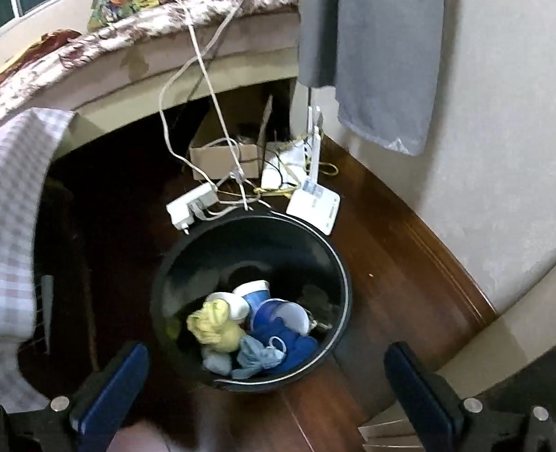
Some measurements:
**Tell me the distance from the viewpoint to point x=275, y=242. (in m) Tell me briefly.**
Maybe 0.431 m.

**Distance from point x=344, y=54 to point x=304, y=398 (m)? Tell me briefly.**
Approximately 0.577 m.

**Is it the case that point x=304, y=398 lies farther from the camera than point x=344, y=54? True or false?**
True

